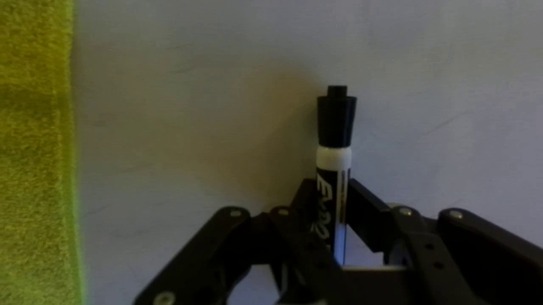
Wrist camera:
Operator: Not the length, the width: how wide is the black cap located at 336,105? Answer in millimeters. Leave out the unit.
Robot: 16
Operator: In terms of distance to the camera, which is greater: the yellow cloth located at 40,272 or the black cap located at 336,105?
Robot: yellow cloth
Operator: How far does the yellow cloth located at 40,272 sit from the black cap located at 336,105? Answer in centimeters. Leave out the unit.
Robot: 18.1
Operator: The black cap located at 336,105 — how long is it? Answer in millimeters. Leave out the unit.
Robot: 28
